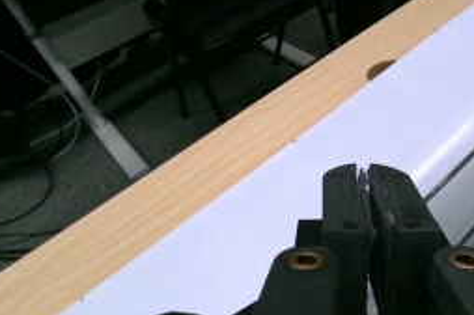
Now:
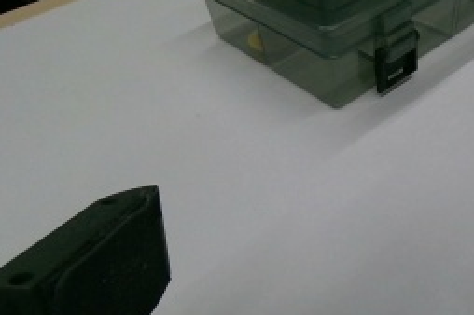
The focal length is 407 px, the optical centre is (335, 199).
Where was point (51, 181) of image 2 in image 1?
out of view
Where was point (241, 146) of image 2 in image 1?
out of view
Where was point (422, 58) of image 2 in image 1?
out of view
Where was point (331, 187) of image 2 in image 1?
out of view
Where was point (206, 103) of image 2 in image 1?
out of view
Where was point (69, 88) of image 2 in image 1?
out of view
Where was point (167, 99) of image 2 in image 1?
out of view
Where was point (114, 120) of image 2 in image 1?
out of view
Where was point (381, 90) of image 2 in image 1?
out of view
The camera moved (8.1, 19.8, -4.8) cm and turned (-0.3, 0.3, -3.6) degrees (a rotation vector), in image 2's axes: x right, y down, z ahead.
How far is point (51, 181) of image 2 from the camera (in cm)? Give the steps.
Match in image 1: out of view, so can't triangulate
Estimated depth ≈ 20.1 cm
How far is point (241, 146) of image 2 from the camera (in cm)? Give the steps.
Match in image 1: out of view, so can't triangulate
Estimated depth ≈ 20.5 cm
